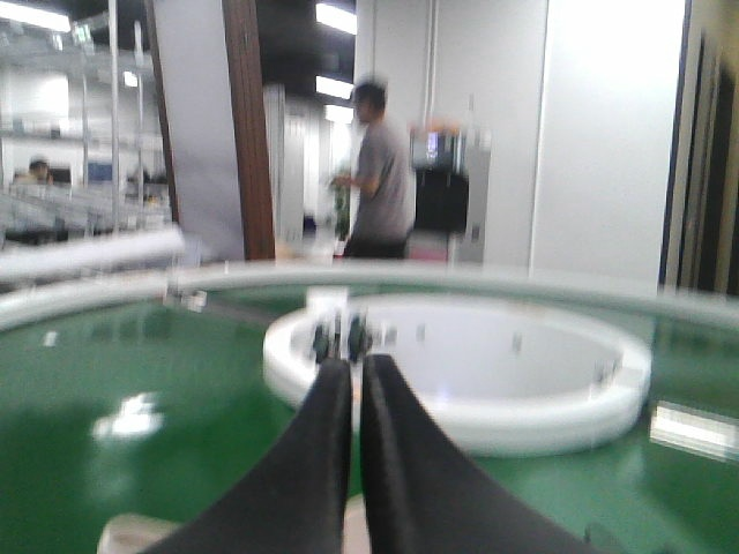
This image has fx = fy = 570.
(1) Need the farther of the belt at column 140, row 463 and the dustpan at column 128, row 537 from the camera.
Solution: The belt.
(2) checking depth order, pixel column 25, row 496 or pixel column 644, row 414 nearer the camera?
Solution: Pixel column 25, row 496.
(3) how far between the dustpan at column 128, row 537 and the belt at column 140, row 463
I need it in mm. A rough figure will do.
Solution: 275 mm.
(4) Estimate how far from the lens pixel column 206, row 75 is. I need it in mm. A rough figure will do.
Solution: 1999 mm.
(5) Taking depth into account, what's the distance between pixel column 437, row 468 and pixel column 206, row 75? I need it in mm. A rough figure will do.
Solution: 2089 mm.
